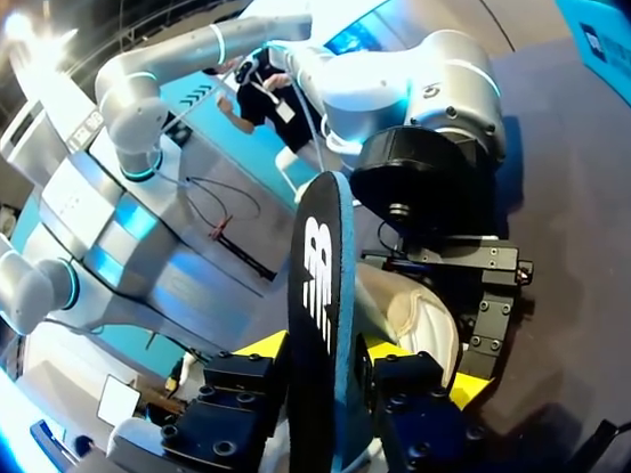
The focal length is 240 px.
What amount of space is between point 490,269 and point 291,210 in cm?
250.1

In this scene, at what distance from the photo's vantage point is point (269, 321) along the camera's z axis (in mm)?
372

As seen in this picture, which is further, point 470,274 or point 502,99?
point 502,99

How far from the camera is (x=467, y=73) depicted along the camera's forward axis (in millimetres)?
144

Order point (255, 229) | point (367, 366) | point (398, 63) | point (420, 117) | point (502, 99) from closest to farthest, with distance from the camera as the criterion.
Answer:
point (367, 366)
point (420, 117)
point (398, 63)
point (502, 99)
point (255, 229)

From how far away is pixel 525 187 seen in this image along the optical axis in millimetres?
166

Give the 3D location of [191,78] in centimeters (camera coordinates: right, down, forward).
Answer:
(-140.1, -177.9, 198.5)

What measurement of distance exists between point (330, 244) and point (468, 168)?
0.09 meters

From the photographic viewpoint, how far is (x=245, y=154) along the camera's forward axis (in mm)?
2304

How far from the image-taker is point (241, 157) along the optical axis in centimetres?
228.4

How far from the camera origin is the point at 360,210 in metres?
0.39

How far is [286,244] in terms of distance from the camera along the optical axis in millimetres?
2522

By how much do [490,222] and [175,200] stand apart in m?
0.66

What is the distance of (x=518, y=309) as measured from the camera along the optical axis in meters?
0.12

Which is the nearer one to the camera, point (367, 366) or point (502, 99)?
point (367, 366)

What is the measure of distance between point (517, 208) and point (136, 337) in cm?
249.4

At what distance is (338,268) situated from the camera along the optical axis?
0.287ft

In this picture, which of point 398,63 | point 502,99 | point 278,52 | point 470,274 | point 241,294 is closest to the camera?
point 470,274

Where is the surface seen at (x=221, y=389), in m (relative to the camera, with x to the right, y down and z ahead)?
(-0.035, 0.055, 0.070)

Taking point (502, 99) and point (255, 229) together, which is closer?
point (502, 99)

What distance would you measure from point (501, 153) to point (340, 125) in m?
0.19

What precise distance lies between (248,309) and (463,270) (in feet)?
2.34

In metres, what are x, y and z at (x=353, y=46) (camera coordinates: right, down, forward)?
(0.295, -1.604, 1.528)
